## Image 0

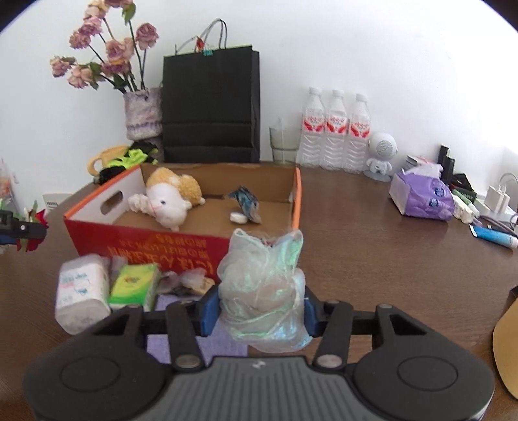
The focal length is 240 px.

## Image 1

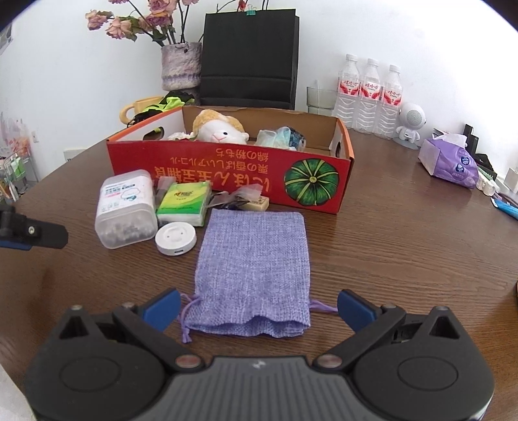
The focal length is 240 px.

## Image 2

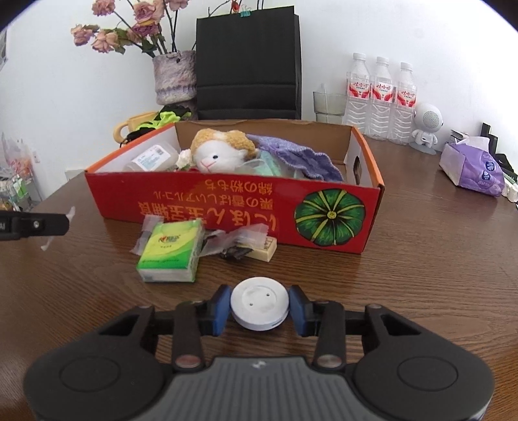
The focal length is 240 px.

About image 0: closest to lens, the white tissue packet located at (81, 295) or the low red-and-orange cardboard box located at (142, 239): The white tissue packet.
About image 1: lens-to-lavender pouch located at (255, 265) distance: 20.1 centimeters.
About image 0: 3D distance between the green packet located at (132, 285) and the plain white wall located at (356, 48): 72.5 centimeters.
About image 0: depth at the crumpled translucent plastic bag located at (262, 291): 11.3 centimeters.
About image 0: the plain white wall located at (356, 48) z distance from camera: 46.9 centimeters.
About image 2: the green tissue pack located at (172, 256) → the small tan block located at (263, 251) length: 7.8 centimeters.
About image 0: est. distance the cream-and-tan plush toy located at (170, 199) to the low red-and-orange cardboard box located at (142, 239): 10.6 centimeters.
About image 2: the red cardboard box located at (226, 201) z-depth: 20.8 centimeters.
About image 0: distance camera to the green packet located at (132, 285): 23.9 centimeters.
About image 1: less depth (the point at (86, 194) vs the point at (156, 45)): The point at (86, 194).
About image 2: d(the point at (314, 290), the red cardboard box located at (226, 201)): 10.5 centimeters.
